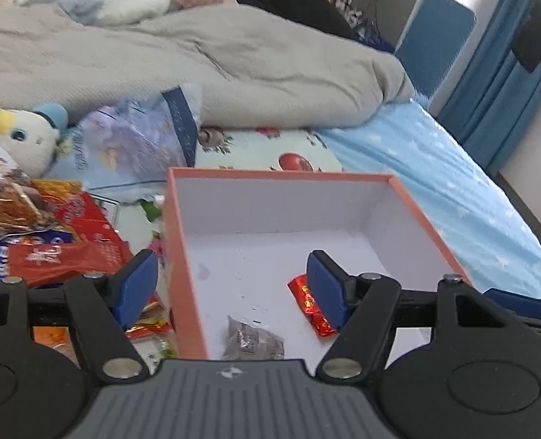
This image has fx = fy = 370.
Query: does the point at column 234, row 125 exceed 500 millimeters in distance from the camera
Answer yes or no.
Result: yes
Query: Tell me the distance from the camera to the point at column 428, row 98. Answer in mm. Roughly is fine.
Result: 1765
Query: At what distance from the camera does the point at column 498, row 286 appear in mm? Roughly is fine.
Result: 618
Query: Depth to the point at column 276, row 281, please. Answer in mm. Roughly is fine.
Result: 503
Query: Depth estimate for the point at column 287, row 257, please. Answer in mm. Roughly is fine.
Result: 538
Query: How far apart are the point at column 430, row 243 and the point at column 234, row 125 in real space, point to point in mm? Roughly is fine.
Result: 420
Query: Distance between the point at column 428, row 98 and the point at column 276, row 281 please
Answer in mm. Roughly is fine.
Result: 1663
